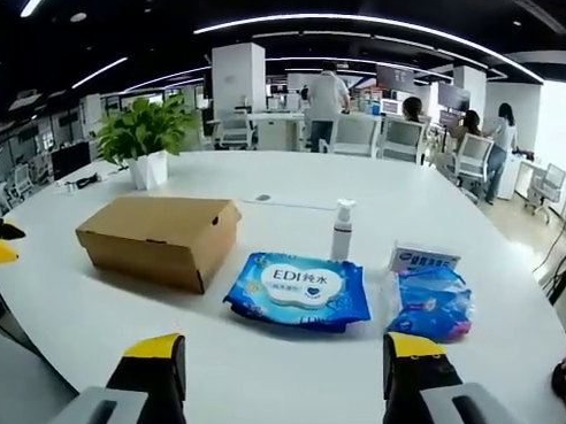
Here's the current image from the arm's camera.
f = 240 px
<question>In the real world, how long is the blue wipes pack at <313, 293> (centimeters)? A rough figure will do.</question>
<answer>18 centimeters</answer>
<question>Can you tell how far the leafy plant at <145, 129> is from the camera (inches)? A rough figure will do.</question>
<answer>24 inches</answer>
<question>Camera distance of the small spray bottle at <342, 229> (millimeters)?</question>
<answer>353 millimeters</answer>
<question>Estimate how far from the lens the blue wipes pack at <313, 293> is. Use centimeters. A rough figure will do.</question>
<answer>31 centimeters</answer>
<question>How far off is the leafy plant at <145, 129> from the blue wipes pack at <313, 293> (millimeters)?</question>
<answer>687 millimeters</answer>
